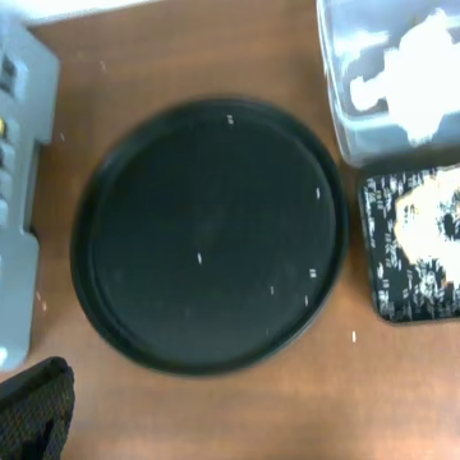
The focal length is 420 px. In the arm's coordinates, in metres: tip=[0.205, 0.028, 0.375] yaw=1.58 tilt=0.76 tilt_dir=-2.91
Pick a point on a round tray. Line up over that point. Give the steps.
Round tray: at (210, 231)
Spot straight below the gripper: (339, 365)
Error right in the picture ≈ -0.155 m
Error up in the picture ≈ 0.160 m
Picture right, in the arm's axes = (cos(yaw), sin(yaw)) = (cos(1.58), sin(1.58)) = (-0.009, 1.000)
Picture up, in the arm's axes = (-sin(yaw), cos(yaw)) = (-1.000, -0.009)
Move = error right × picture right + error up × picture up = -0.155 × (-0.009, 1.000) + 0.160 × (-1.000, -0.009) = (-0.159, -0.156) m
Goal = tip + move = (0.205, 0.028) + (-0.159, -0.156) = (0.046, -0.128) m
Length of the move = √((-0.159)² + (-0.156)²) = 0.223 m
Lined up to begin with (within 0.02 m)? 0.223 ≥ 0.02, so no
